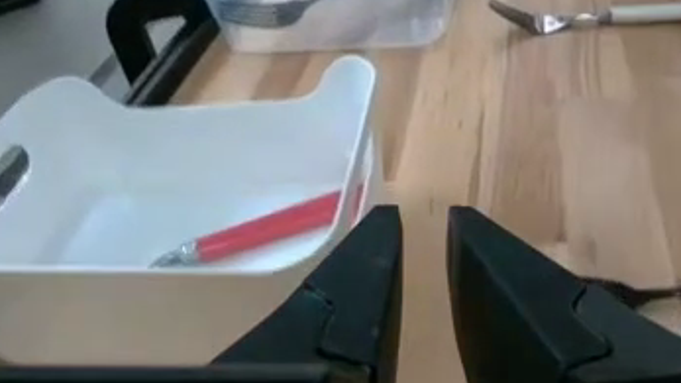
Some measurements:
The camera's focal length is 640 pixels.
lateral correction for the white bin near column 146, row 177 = left
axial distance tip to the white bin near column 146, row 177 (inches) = 9.7
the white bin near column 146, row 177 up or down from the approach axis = down
